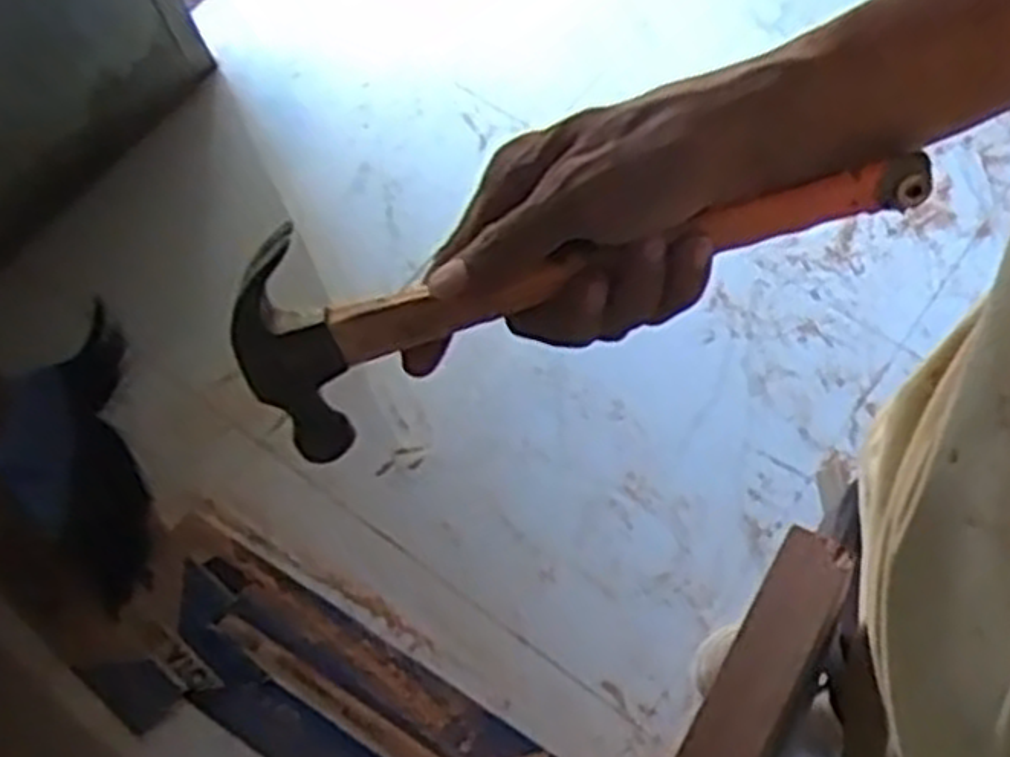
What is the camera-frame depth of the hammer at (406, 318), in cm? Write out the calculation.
Opposite edges: (293, 439), (930, 158)
Actual span parallel to the image plane ≈ 25.6 cm
Span in the image = √((930 − 293)² + (439 − 158)²) = 696 px
Focal length ≈ 1120 px
Depth = focal length × actual span / span in the image = 1120 × 25.6 / 696 = 41.2 cm
